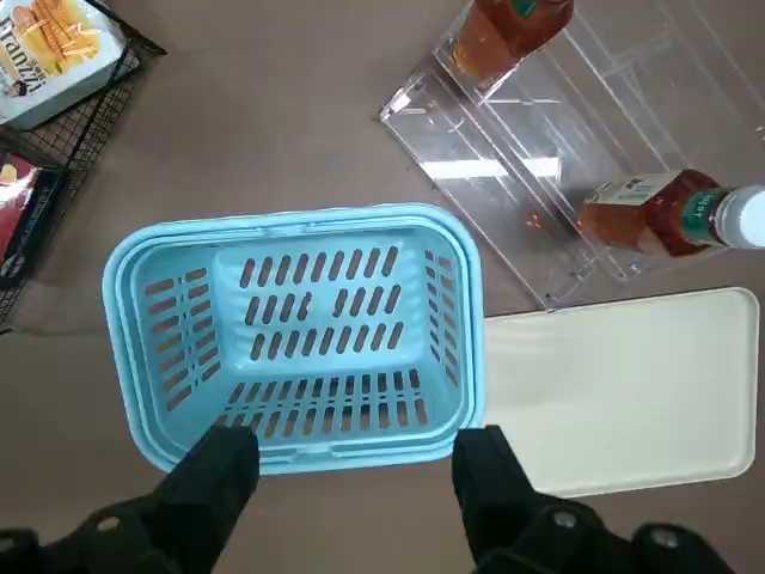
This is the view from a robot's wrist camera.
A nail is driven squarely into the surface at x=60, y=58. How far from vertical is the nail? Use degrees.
3°
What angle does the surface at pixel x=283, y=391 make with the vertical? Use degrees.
3°
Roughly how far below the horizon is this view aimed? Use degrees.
80°
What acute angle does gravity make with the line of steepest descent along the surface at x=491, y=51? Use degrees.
0°
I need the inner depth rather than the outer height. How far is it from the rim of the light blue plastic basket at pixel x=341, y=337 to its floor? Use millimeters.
178 millimetres
